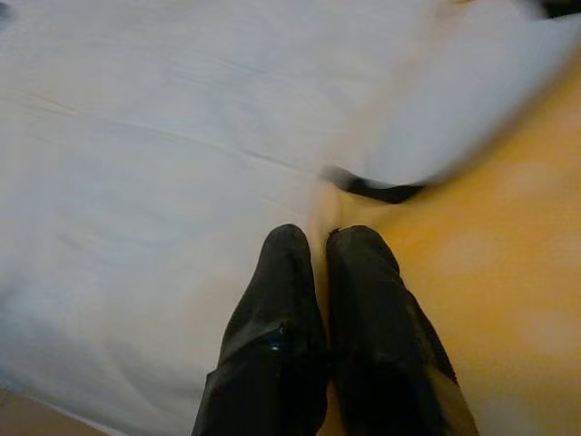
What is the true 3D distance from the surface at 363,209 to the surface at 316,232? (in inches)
0.9 in.
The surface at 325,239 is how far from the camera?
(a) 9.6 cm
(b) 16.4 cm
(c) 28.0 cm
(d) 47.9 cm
(a)
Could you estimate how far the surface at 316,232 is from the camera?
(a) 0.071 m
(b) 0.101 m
(b)
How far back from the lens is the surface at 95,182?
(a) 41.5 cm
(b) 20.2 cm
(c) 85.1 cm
(b)
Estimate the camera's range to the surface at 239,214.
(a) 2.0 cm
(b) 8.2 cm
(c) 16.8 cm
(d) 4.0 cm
(c)
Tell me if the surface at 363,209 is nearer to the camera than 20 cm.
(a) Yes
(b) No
(a)
